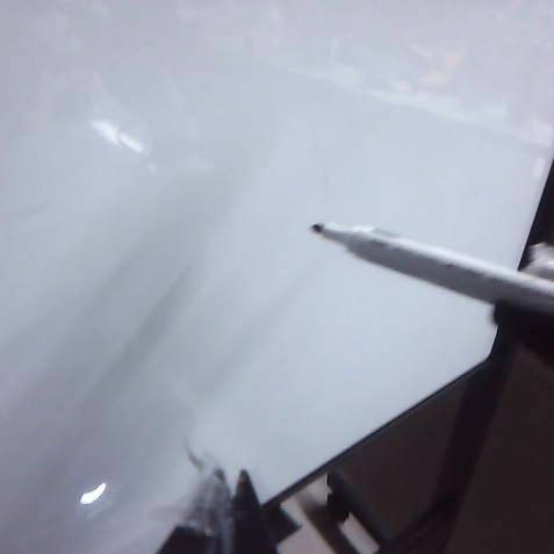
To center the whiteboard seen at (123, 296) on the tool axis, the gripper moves 7.7 cm to the left and 6.8 cm down.
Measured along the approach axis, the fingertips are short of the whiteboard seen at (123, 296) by 18.1 cm.
